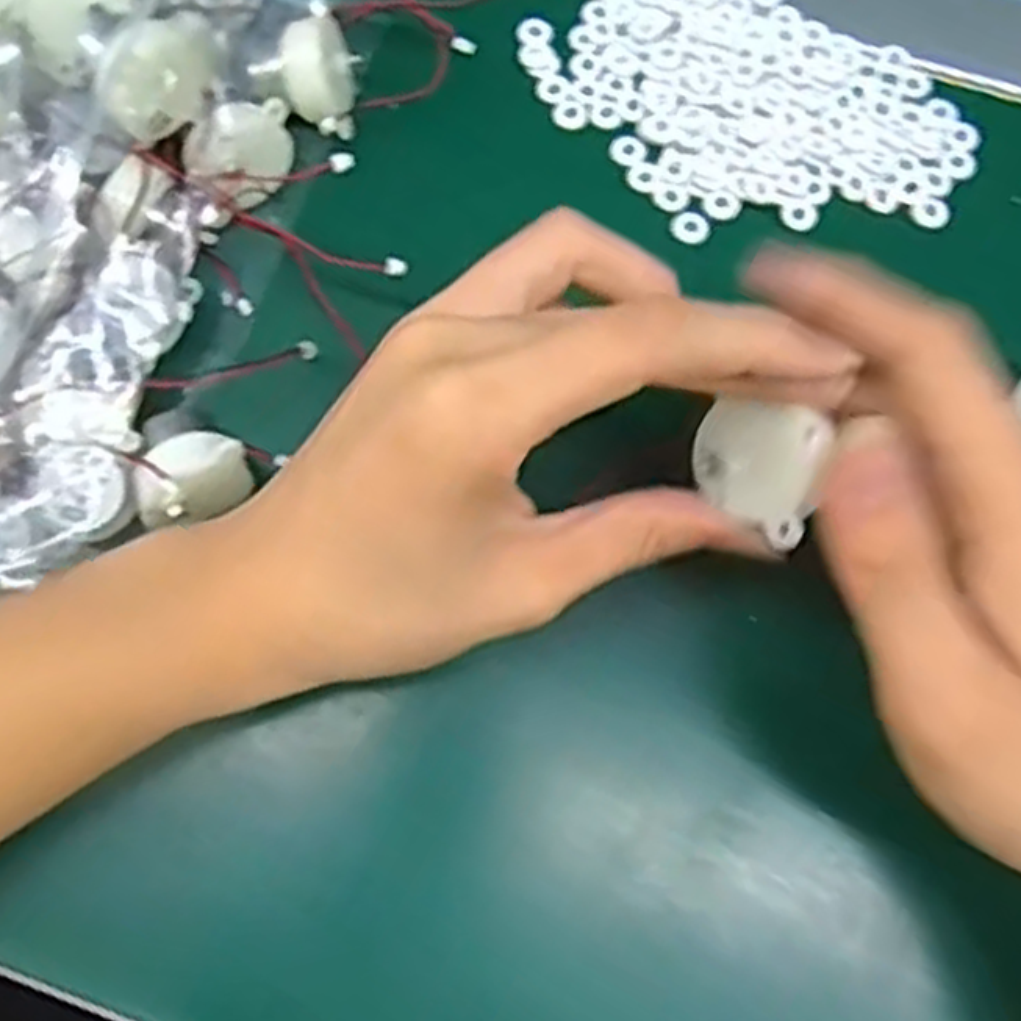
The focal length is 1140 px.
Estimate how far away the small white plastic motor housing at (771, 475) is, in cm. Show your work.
Edges: (814, 409), (772, 550)
Real size ≈ 3.5 cm
Size in pixels = √((814 - 772)² + (550 - 409)²) = 147 px
Depth = focal length · real size / size in pixels = 1140 · 3.5 / 147 = 27.1 cm
